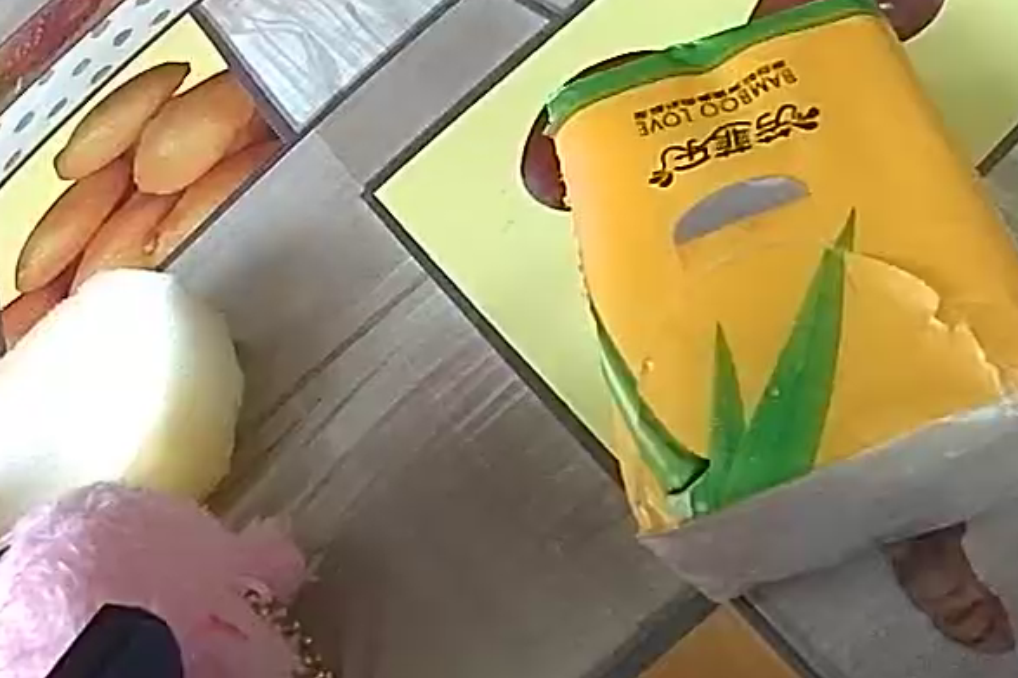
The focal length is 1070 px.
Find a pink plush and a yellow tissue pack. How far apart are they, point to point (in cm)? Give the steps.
Pink plush: at (94, 548), depth ≈ 11.7 cm
Yellow tissue pack: at (835, 352), depth ≈ 11.1 cm
Offset across the image ≈ 9.1 cm
Depth offset = 11.7 − 11.1 = 0.6 cm
Straight-line distance = √(offset across the image² + depth offset²) = √(9.1² + 0.6²) = 9.1 cm
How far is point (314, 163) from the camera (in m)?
0.230
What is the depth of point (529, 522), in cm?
14.9
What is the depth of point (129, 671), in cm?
8.7
